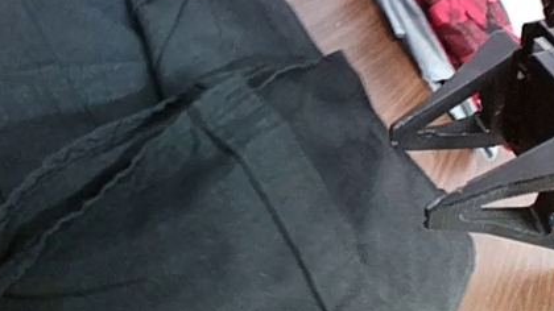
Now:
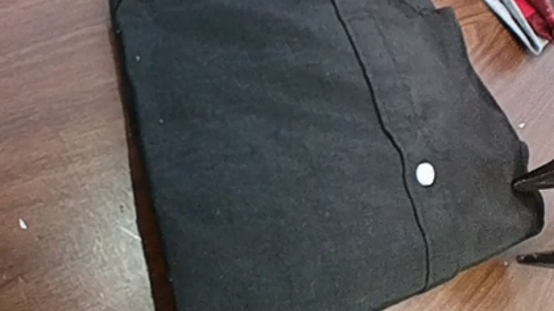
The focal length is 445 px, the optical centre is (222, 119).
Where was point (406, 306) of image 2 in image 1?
out of view
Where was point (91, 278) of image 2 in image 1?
out of view
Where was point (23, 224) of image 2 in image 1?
out of view
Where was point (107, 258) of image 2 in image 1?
out of view
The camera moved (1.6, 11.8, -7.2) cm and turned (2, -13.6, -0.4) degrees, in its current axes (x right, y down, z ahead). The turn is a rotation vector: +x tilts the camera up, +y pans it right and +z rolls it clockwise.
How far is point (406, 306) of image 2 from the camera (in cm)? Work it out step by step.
Same point in image 1: out of view, so can't triangulate
Depth: about 21.5 cm
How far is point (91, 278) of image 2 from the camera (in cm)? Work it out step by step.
Same point in image 1: out of view, so can't triangulate
Depth: about 17.6 cm
